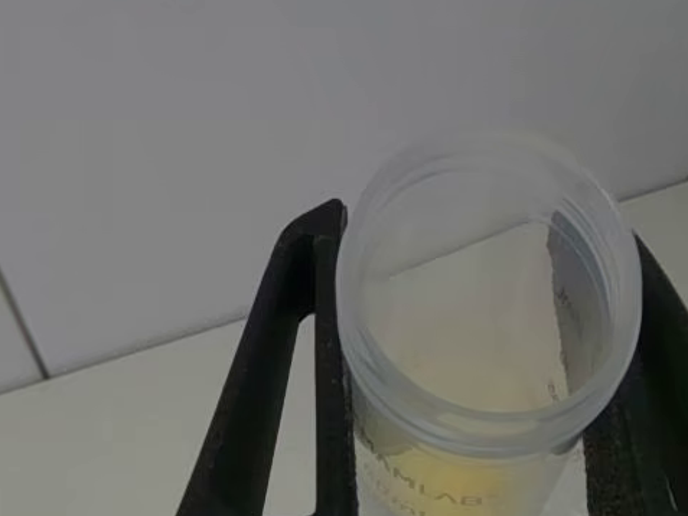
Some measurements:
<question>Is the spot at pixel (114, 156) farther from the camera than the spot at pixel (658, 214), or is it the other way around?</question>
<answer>the spot at pixel (658, 214)</answer>
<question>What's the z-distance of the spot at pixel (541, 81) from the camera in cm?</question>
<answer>47.7 cm</answer>
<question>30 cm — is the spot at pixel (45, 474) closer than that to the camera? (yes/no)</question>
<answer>no</answer>
